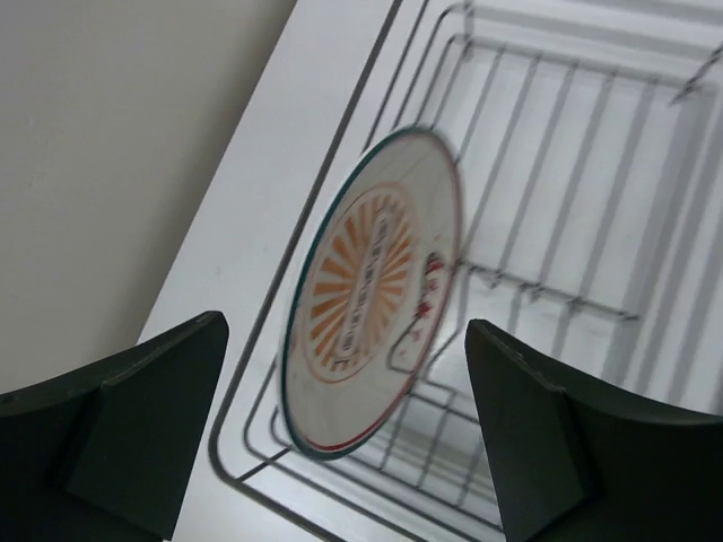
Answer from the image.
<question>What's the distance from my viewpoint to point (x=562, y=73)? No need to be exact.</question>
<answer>approximately 383 millimeters</answer>
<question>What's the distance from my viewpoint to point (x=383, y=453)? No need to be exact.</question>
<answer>approximately 347 millimeters</answer>
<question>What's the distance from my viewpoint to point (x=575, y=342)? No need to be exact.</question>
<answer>approximately 338 millimeters</answer>
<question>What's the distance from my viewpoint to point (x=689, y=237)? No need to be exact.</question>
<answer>approximately 337 millimeters</answer>
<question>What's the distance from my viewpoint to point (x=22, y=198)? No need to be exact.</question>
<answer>approximately 295 millimeters</answer>
